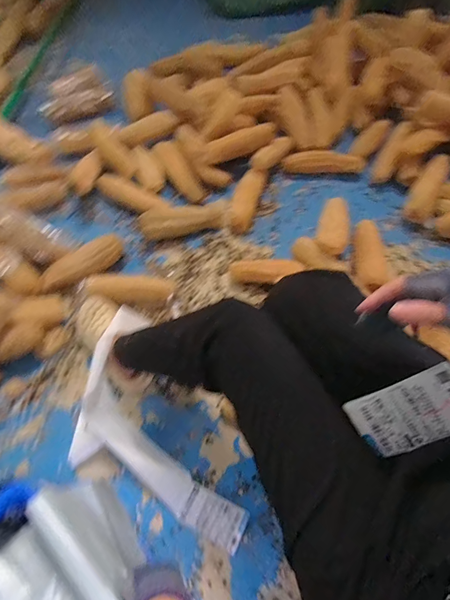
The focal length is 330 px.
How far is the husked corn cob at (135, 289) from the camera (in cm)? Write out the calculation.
Edge pixels: (83, 288), (174, 291)
Physical span ≈ 24.3 cm
Span in the image = √((174 − 83)² + (291 − 288)²) = 91 px
Depth = focal length × physical span ÷ span in the image = 330 × 24.3 ÷ 91 = 88.1 cm
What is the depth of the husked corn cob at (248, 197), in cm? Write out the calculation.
Edge pixels: (256, 170), (233, 231)
Physical span ≈ 20.4 cm
Span in the image = √((256 − 233)² + (231 − 170)²) = 65 px
Depth = focal length × physical span ÷ span in the image = 330 × 20.4 ÷ 65 = 103.6 cm
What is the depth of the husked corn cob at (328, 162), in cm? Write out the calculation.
Edge pixels: (281, 162), (365, 162)
Physical span ≈ 28.0 cm
Span in the image = 365 − 281 = 84 px
Depth = focal length × physical span ÷ span in the image = 330 × 28.0 ÷ 84 = 110.0 cm
